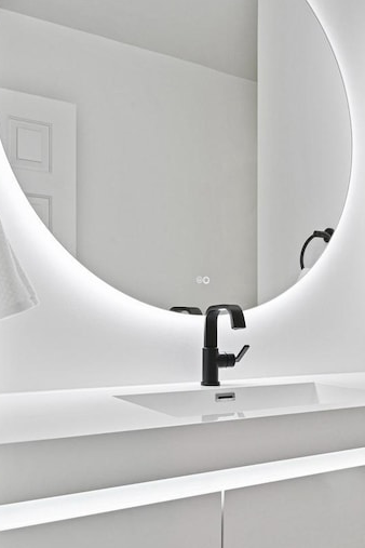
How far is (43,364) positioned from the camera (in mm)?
1452

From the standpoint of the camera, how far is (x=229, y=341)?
168 cm

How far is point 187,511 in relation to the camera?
98cm

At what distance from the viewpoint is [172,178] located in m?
1.63

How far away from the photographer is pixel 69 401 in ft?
4.29

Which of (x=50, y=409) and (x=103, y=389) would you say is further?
(x=103, y=389)

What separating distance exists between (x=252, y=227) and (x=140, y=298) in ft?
1.27

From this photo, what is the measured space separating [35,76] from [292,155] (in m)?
0.74

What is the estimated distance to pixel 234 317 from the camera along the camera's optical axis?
145 centimetres

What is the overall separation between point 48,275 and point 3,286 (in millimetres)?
222

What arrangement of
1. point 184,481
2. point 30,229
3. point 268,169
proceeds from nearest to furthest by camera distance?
point 184,481 < point 30,229 < point 268,169

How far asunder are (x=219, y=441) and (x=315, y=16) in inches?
55.4

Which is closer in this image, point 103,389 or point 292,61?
point 103,389

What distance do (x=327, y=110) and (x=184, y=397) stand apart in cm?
101

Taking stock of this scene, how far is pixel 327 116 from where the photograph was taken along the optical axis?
1.91 metres

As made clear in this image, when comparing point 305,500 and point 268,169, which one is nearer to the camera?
point 305,500

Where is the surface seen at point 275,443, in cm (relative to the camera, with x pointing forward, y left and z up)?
(108, -16, -30)

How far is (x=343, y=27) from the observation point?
1.98 m

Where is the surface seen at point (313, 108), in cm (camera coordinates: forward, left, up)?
(189, -39, 49)

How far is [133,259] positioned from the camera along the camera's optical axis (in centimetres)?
156

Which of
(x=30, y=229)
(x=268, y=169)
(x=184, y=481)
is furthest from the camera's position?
(x=268, y=169)

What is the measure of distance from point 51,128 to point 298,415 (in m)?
0.86

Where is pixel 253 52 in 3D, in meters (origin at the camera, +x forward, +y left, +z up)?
(1.76, -0.20, 0.60)
